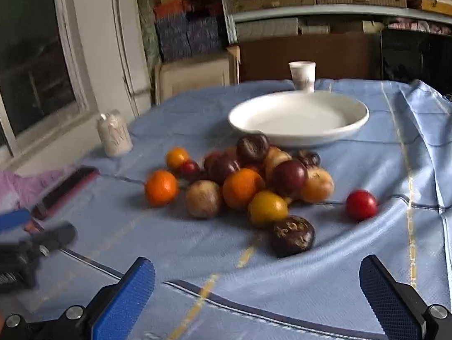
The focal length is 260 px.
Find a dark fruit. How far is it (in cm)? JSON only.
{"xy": [292, 236], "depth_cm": 21.5}
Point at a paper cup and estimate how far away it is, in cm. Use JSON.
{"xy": [301, 69], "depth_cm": 62.3}
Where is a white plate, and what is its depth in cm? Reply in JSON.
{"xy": [292, 117], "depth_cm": 50.2}
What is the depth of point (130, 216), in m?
0.30
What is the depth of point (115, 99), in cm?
142.2
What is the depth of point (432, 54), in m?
0.99
